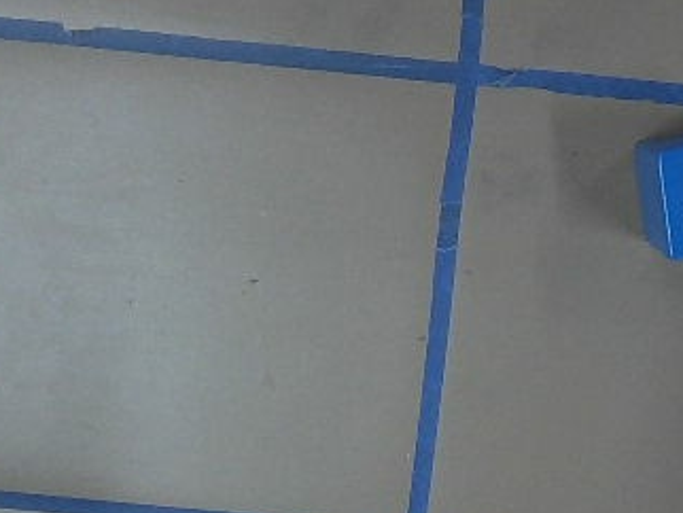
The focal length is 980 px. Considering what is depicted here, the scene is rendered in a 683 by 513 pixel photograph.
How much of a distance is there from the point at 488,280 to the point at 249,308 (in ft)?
0.39

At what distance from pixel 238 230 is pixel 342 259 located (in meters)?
0.05

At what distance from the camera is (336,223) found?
0.48 meters

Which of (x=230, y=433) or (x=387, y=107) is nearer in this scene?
(x=387, y=107)

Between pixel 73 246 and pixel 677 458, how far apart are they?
323 mm

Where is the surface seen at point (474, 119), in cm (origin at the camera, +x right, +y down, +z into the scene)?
(6.3, -6.5, 46.8)

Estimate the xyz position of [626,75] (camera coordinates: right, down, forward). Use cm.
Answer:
(13.5, -8.6, 45.8)

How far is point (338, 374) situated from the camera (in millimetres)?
497

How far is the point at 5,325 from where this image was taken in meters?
0.51

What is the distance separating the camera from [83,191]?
19.33 inches

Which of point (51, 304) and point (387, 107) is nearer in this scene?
point (387, 107)

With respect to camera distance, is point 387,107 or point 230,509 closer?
point 387,107

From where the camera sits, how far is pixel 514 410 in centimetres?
49.2

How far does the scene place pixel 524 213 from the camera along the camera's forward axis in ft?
1.55

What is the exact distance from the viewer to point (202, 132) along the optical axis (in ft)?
1.58

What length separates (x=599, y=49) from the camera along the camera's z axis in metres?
0.46

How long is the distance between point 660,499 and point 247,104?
289 millimetres

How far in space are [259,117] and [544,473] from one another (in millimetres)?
230

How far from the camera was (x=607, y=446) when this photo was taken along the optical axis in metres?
0.49

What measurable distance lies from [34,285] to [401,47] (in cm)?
21.6

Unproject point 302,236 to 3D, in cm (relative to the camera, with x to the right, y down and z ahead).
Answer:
(-1.9, -1.0, 48.6)
